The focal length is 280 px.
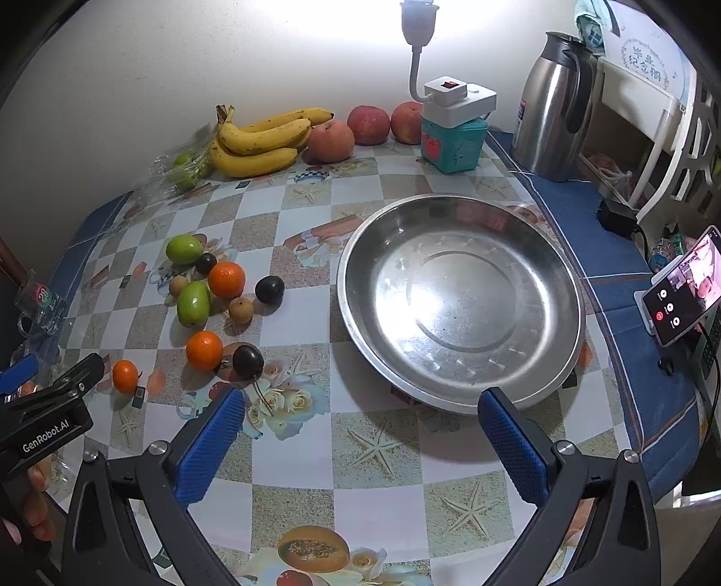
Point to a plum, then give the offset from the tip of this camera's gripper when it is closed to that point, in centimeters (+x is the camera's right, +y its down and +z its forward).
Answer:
(248, 359), offset (-9.3, 0.5, 8.6)

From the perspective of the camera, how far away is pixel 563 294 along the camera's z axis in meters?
0.22

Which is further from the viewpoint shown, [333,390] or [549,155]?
[549,155]

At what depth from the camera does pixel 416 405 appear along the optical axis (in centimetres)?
20.3

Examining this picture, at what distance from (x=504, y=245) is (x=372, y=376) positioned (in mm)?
205

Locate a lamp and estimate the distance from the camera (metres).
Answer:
(459,107), 0.252 metres

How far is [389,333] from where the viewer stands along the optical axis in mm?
234

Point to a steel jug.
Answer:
(554, 104)

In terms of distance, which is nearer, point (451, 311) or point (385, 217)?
point (451, 311)

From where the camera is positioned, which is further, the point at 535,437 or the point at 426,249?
the point at 426,249

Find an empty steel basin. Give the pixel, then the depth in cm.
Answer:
(459, 298), 25.0 cm

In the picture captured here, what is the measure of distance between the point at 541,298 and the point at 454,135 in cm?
23.2

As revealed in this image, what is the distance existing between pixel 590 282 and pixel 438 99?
0.28m

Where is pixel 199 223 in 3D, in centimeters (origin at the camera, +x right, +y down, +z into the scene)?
(-23.3, -12.6, 34.3)

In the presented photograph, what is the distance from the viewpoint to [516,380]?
0.655 ft

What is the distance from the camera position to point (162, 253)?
0.33 metres

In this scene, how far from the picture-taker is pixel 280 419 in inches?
8.04

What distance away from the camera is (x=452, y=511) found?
156 millimetres

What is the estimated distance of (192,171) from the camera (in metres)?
0.38

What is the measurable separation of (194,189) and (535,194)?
1.880ft

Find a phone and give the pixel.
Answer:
(680, 293)

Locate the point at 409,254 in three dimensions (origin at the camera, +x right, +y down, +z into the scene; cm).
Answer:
(5.2, -5.7, 27.8)
